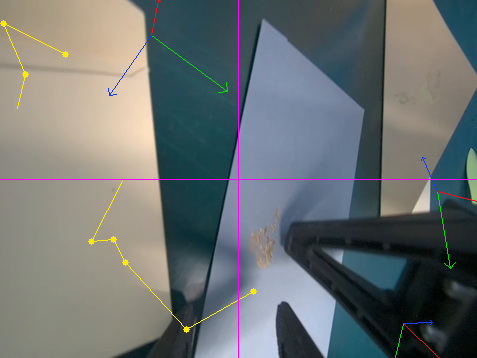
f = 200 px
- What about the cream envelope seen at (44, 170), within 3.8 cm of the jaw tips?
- no
